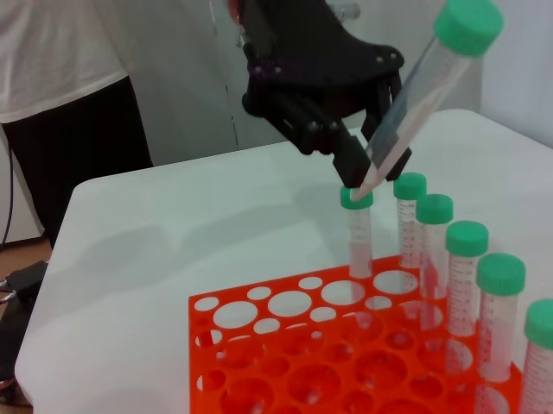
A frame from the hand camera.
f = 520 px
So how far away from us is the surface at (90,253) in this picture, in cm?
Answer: 56.8 centimeters or so.
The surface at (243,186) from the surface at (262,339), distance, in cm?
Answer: The distance is about 35.3 centimeters.
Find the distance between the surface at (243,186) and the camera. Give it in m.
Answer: Maybe 0.680 meters.
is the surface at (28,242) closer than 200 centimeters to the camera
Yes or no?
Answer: no
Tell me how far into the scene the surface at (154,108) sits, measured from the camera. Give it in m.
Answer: I'd estimate 2.196 meters.
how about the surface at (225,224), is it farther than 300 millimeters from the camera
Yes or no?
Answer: yes
